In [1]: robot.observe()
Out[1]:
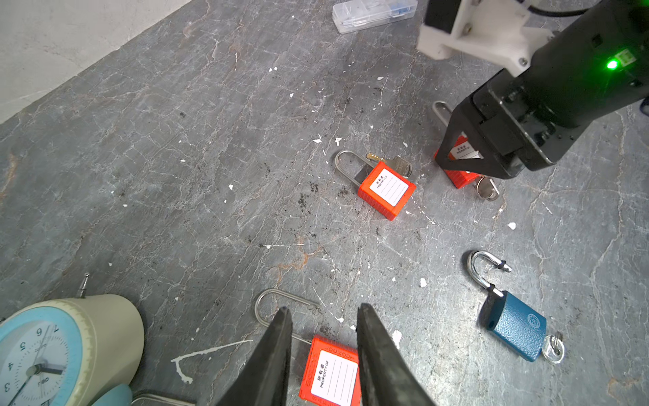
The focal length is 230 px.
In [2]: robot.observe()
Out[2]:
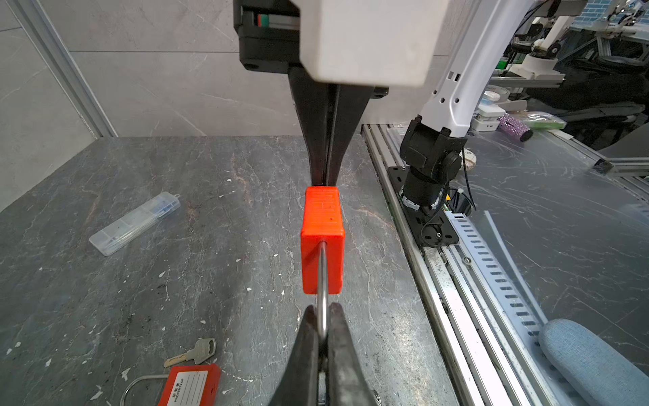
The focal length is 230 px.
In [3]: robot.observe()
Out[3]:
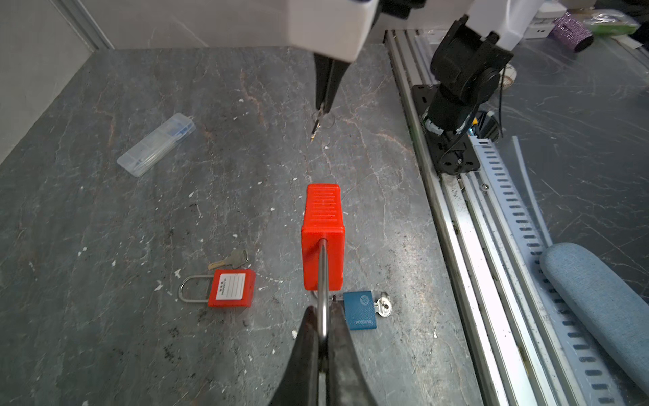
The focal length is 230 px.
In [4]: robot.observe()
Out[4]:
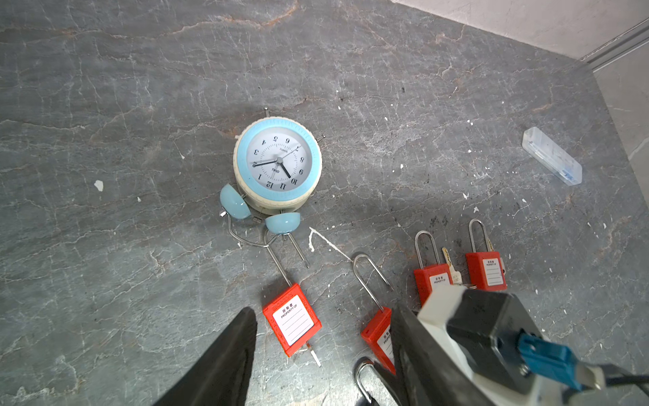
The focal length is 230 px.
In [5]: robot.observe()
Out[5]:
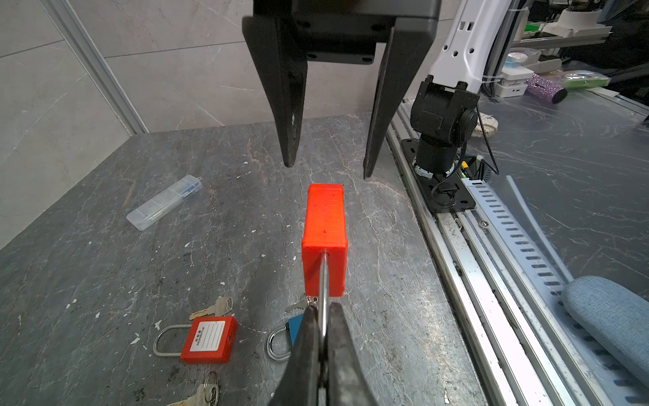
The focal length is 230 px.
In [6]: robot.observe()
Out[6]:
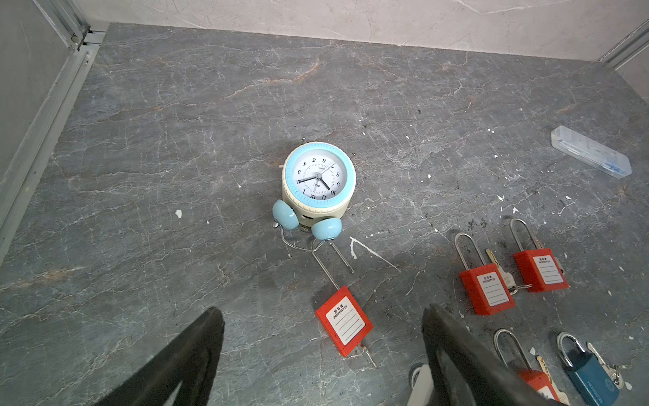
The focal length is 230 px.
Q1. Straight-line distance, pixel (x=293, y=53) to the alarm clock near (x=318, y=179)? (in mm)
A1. 272 millimeters

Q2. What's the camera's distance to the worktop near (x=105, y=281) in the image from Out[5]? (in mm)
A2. 327 millimeters

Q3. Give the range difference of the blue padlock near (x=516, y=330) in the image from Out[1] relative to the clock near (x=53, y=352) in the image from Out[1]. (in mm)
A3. 31 millimeters

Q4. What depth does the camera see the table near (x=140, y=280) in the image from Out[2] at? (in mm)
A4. 319 millimeters

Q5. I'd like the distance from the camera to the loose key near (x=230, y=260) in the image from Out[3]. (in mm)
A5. 301 millimeters

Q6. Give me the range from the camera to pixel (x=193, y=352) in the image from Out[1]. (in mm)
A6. 197 millimeters

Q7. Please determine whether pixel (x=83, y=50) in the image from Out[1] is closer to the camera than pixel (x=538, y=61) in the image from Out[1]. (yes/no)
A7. no

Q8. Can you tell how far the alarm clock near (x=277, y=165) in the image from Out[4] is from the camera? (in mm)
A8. 214 millimeters

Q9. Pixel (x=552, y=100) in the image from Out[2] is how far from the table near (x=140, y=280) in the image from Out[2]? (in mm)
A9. 1667 millimeters

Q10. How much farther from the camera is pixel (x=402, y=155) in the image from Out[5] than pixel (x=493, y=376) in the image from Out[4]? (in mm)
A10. 355 millimeters

